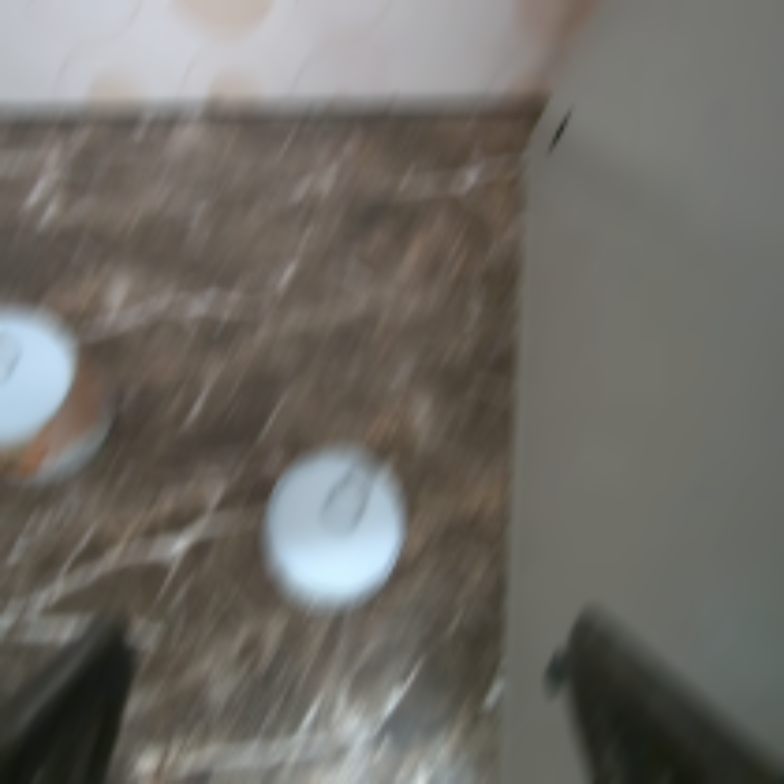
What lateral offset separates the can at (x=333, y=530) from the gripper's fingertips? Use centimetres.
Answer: left by 0.5 cm
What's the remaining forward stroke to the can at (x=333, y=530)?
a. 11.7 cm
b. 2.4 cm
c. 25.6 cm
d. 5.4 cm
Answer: a.
